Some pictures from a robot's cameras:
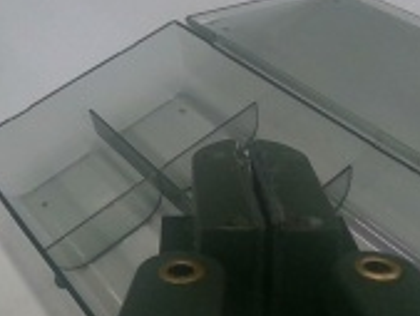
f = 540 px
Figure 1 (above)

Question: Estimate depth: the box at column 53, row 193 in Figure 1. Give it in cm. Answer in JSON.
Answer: {"answer_cm": 27.3}

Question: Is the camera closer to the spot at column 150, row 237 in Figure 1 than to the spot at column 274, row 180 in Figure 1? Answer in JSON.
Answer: {"answer": false}

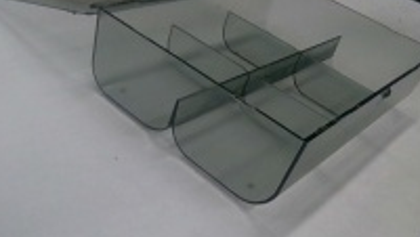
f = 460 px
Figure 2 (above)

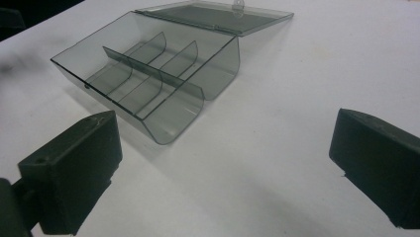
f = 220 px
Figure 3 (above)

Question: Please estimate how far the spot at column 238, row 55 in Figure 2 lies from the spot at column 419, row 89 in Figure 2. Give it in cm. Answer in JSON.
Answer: {"answer_cm": 15.2}

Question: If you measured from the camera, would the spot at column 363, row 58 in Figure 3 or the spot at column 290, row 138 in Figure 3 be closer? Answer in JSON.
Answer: {"answer": "spot at column 290, row 138 in Figure 3"}

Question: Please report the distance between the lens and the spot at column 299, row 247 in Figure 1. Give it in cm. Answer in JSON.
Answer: {"answer_cm": 7.9}

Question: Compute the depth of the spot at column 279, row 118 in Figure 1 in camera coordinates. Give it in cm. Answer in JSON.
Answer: {"answer_cm": 25.1}

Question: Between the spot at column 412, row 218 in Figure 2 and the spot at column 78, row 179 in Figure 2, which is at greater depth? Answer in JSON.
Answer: {"answer": "spot at column 412, row 218 in Figure 2"}

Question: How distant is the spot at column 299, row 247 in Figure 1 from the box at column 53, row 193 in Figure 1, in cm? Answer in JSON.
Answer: {"answer_cm": 21.5}

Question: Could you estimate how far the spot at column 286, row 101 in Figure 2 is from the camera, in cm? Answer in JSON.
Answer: {"answer_cm": 29.6}

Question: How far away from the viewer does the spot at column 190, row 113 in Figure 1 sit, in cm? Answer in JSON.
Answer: {"answer_cm": 29.8}

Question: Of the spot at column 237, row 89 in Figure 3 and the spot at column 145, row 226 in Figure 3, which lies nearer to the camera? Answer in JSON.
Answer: {"answer": "spot at column 145, row 226 in Figure 3"}

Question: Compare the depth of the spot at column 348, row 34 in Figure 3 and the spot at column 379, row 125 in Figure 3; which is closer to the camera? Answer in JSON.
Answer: {"answer": "spot at column 379, row 125 in Figure 3"}

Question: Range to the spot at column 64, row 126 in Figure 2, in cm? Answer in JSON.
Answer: {"answer_cm": 21.5}

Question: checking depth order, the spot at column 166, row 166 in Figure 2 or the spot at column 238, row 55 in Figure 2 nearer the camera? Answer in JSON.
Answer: {"answer": "spot at column 166, row 166 in Figure 2"}

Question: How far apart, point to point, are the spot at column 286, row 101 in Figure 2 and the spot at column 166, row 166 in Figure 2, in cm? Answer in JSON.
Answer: {"answer_cm": 11.1}

